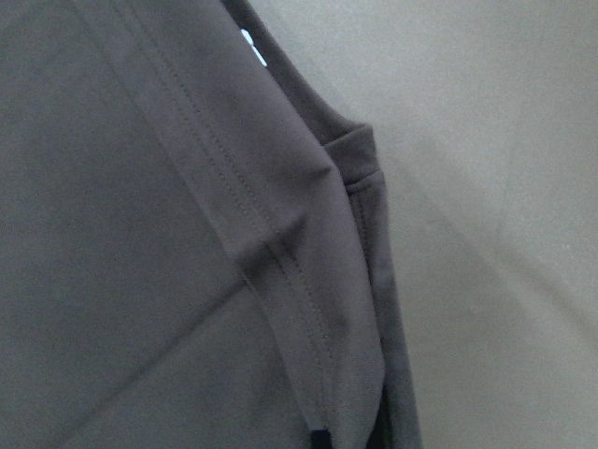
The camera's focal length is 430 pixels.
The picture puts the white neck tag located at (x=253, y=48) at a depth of 0.184 metres.
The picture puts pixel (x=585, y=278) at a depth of 0.163 metres.
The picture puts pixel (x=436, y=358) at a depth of 0.168 metres.
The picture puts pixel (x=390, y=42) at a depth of 0.176 metres.
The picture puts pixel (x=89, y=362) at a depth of 0.192 metres.
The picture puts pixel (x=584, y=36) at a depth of 0.165 metres.
